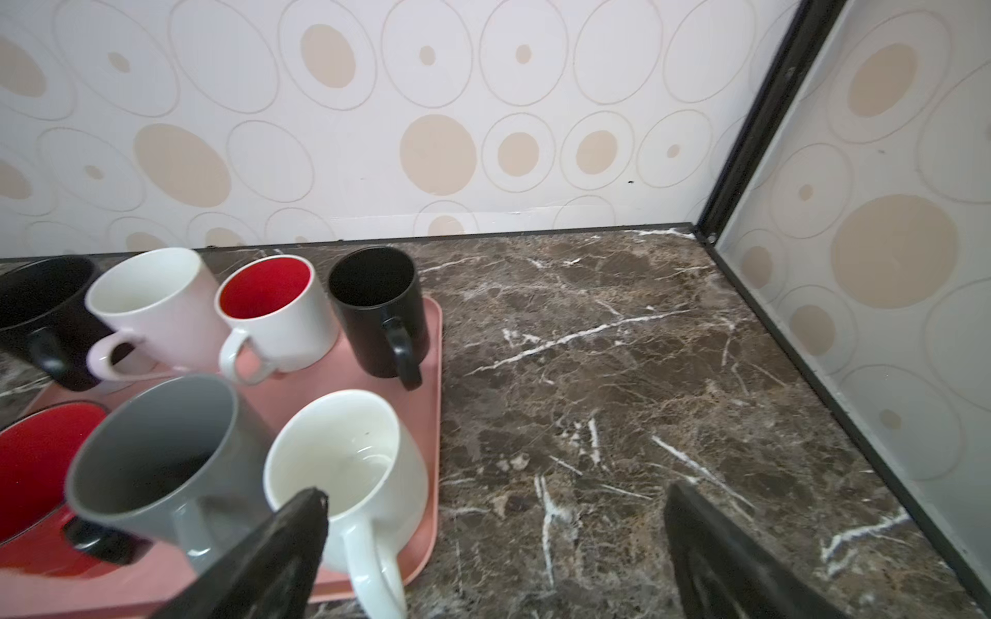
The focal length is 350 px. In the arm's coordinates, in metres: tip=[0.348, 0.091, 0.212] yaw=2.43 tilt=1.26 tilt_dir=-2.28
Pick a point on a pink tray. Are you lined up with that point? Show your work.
Pink tray: pixel (129, 591)
Where the gripper would land if lowered vertically: (502, 614)
Error right in the image ≈ -0.262 m
Error up in the image ≈ 0.009 m
Image right, in the arm's axes = (cos(yaw), sin(yaw)) = (cos(2.43), sin(2.43)) = (-0.757, 0.653)
Image up, in the arm's axes = (-sin(yaw), cos(yaw)) = (-0.653, -0.757)
Move = error right × image right + error up × image up = -0.262 × (-0.757, 0.653) + 0.009 × (-0.653, -0.757) = (0.192, -0.178) m
New position = tip + move = (0.348, 0.091) + (0.192, -0.178) = (0.540, -0.087) m
Length of the move = √(0.192² + (-0.178)²) = 0.262 m
Lined up (within 0.02 m)? 0.262 ≥ 0.02, so no
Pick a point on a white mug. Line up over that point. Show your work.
White mug: pixel (273, 289)
Where the gripper would land if lowered vertically: (502, 614)
Error right in the image ≈ -0.235 m
Error up in the image ≈ 0.237 m
Image right, in the arm's axes = (cos(yaw), sin(yaw)) = (cos(2.43), sin(2.43)) = (-0.757, 0.653)
Image up, in the arm's axes = (-sin(yaw), cos(yaw)) = (-0.653, -0.757)
Move = error right × image right + error up × image up = -0.235 × (-0.757, 0.653) + 0.237 × (-0.653, -0.757) = (0.023, -0.333) m
New position = tip + move = (0.348, 0.091) + (0.023, -0.333) = (0.371, -0.242) m
Length of the move = √(0.023² + (-0.333)²) = 0.334 m
Lined up to begin with (within 0.02 m)? 0.334 ≥ 0.02, so no
